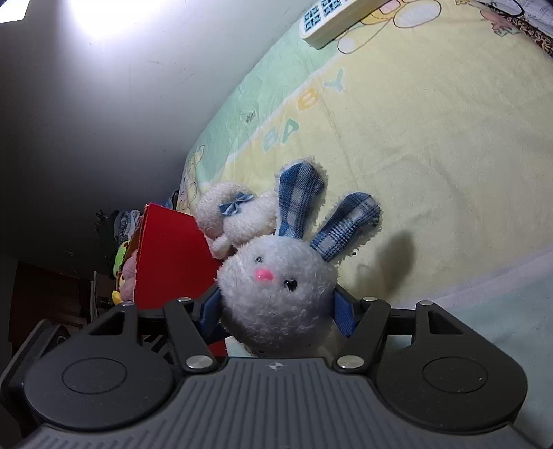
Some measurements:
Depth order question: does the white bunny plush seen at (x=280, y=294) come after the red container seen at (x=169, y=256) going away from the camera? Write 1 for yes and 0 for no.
0
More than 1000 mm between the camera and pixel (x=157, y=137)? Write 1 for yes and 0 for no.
0
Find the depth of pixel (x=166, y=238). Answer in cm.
30.9 cm
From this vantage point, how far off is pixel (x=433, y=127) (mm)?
162 mm
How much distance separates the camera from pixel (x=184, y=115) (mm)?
649 mm
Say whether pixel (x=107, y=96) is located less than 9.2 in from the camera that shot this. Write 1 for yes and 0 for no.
0
